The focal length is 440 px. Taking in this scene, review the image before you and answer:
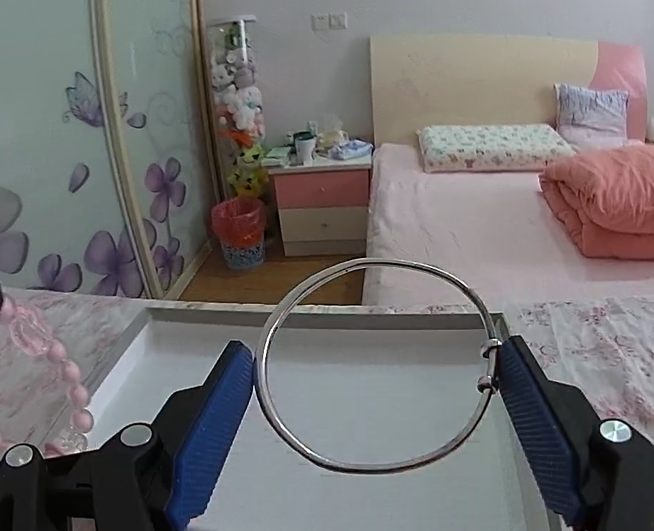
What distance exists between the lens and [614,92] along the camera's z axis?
1.738 m

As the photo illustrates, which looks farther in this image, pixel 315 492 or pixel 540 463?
pixel 315 492

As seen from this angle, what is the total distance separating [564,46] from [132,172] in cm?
207.7

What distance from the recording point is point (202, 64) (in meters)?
2.071

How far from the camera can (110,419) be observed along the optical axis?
0.305 meters

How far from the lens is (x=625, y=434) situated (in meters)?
0.064

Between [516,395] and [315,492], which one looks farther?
[315,492]

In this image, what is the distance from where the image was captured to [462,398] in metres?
0.303

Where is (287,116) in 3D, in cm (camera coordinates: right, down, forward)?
(-21.6, -77.2, 219.4)

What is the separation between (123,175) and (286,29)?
3.689 ft

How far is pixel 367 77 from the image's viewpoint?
6.723ft

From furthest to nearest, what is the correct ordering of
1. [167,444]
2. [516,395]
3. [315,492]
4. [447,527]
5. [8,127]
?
1. [8,127]
2. [315,492]
3. [447,527]
4. [516,395]
5. [167,444]

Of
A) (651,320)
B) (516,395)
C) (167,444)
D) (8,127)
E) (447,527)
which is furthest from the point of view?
(8,127)

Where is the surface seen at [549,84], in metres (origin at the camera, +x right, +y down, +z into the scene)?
(1.090, -0.892, 1.835)

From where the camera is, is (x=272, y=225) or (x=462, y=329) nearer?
(x=462, y=329)

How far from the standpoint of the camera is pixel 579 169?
3.575 ft

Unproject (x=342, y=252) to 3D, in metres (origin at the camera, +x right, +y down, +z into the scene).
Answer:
(0.073, -0.065, 2.100)

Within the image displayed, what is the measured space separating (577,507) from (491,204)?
1448mm

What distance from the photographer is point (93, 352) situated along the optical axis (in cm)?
39.3

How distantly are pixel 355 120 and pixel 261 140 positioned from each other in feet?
1.606

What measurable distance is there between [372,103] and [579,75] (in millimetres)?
1093

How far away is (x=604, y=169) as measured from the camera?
101.8 centimetres

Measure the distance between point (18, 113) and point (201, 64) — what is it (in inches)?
50.57
